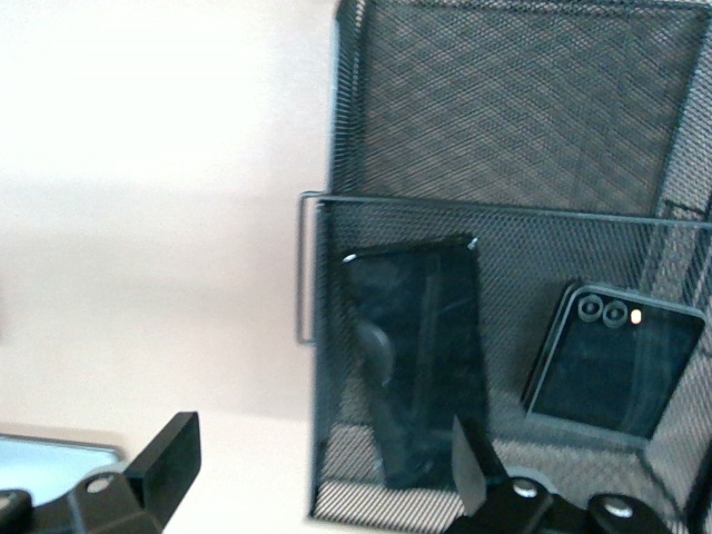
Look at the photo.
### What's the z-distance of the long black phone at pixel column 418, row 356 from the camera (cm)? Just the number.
24.5

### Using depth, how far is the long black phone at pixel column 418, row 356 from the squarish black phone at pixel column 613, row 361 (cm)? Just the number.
10.4

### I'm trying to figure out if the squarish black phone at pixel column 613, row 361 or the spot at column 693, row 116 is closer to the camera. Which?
squarish black phone at pixel column 613, row 361

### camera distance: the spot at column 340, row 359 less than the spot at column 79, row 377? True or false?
true

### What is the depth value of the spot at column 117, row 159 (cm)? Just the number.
36.8

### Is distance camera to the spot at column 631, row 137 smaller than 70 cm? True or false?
true

